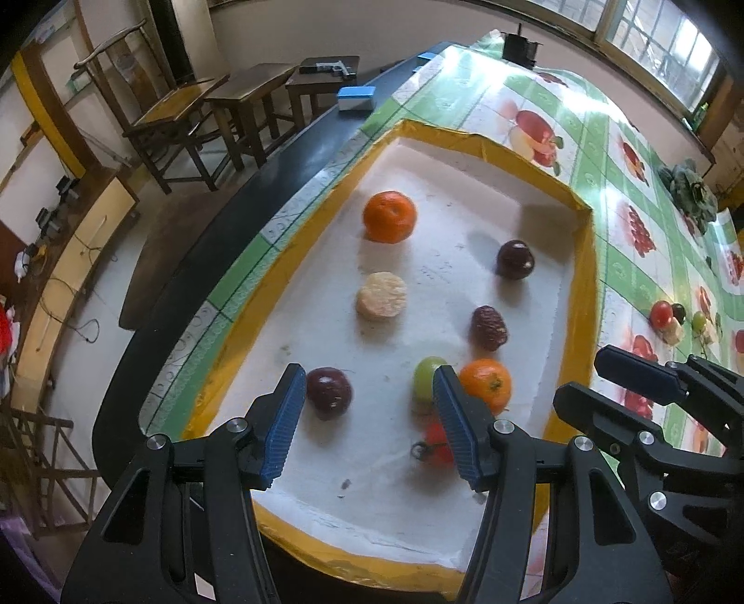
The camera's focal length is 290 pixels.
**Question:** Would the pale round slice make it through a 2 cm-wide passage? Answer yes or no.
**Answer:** no

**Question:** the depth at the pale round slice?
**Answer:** ~17.4 cm

